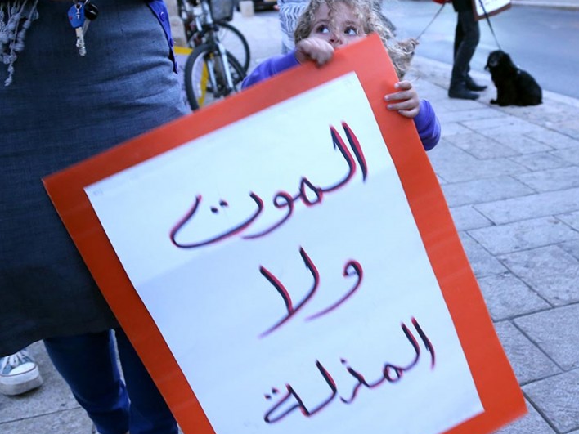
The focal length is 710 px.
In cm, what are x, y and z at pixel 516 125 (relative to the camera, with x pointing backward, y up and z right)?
(-578, 75, 186)

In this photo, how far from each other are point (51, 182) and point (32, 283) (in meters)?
0.27

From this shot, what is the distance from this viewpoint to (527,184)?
14.3 ft

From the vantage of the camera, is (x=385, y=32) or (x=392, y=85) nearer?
(x=392, y=85)

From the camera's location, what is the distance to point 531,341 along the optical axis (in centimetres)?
267

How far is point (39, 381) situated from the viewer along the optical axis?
265 cm

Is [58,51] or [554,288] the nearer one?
[58,51]

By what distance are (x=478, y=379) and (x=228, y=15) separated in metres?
5.92

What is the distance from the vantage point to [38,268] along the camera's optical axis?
1552 mm

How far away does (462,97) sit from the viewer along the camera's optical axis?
22.6 ft

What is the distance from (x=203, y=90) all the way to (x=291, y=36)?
9.71 ft

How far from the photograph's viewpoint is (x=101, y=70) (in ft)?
5.02

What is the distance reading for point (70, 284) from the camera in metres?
1.58

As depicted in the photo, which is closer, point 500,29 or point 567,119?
point 567,119

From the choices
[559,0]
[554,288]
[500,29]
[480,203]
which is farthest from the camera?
[559,0]

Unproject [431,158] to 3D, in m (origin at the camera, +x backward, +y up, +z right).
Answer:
(-4.99, 0.42, 1.00)

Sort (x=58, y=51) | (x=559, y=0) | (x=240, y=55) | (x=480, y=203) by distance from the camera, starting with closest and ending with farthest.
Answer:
(x=58, y=51) → (x=480, y=203) → (x=240, y=55) → (x=559, y=0)

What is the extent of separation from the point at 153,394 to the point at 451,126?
4618mm

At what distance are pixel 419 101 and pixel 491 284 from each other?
5.64 feet

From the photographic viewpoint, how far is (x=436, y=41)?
38.9 feet

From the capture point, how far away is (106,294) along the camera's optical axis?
1.50 meters

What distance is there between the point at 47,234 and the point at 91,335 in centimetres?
33

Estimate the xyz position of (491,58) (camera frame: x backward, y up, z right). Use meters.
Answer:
(-6.42, 1.44, 1.83)
